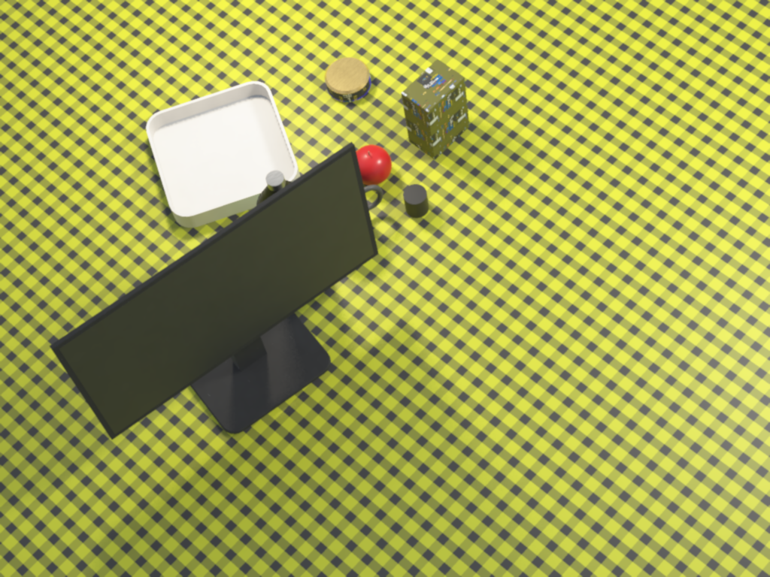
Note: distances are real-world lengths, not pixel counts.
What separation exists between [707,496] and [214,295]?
844 millimetres

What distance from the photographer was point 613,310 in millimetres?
2658

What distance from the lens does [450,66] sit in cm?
293.8

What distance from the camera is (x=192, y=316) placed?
7.941ft

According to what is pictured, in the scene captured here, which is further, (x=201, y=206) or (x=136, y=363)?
(x=201, y=206)

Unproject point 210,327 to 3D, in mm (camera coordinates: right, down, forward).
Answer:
(-278, 63, 2477)

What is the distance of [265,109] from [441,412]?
0.712 m

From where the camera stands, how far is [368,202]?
2813 mm

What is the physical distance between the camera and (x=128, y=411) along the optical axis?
250.3 cm

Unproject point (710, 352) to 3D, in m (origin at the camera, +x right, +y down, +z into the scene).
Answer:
(0.543, 0.107, 2.602)

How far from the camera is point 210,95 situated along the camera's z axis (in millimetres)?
2915

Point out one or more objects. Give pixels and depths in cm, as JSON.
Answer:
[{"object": "can", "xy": [347, 80], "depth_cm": 290.5}, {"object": "monitor", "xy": [228, 309], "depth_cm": 247.4}]

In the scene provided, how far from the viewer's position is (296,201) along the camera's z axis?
2370mm

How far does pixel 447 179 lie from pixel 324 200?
1.491 feet

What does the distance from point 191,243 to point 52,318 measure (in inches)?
11.03

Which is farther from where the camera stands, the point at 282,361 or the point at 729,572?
the point at 282,361

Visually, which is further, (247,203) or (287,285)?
(247,203)

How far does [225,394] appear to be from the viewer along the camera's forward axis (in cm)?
264.9
